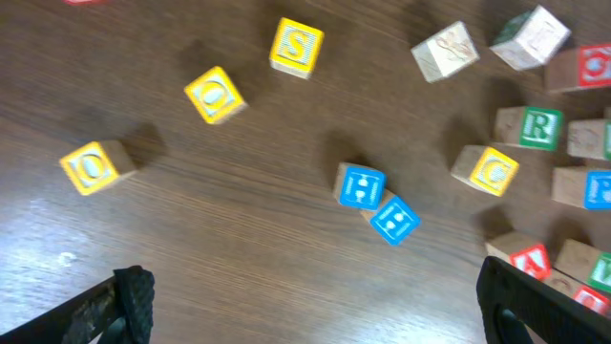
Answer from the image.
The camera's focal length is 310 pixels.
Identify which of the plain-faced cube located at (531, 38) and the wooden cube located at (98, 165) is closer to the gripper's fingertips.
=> The wooden cube
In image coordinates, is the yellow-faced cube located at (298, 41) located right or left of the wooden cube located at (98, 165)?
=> Right
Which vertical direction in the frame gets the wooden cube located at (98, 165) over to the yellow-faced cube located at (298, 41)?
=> Up
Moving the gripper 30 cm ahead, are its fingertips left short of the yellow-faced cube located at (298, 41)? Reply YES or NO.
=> NO
